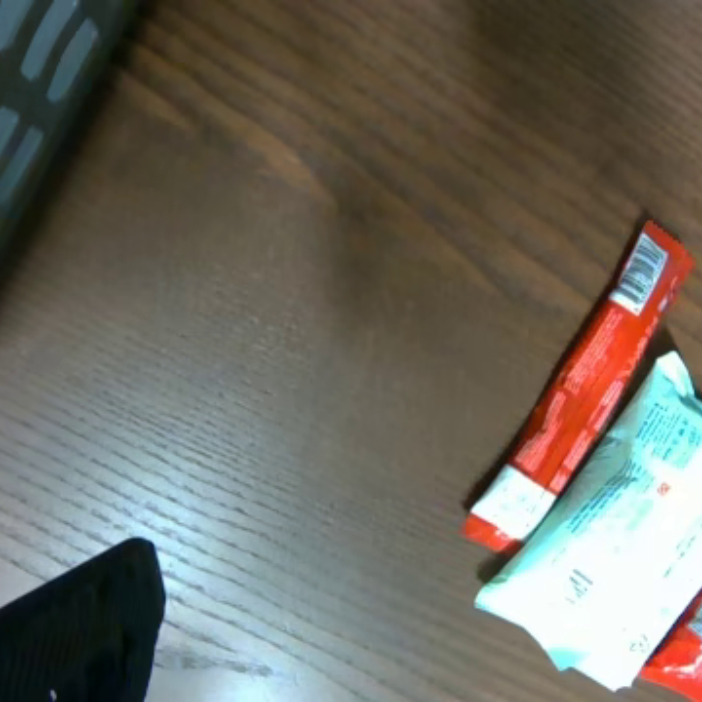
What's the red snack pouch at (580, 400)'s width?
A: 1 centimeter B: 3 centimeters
B
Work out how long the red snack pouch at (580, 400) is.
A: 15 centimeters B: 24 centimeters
A
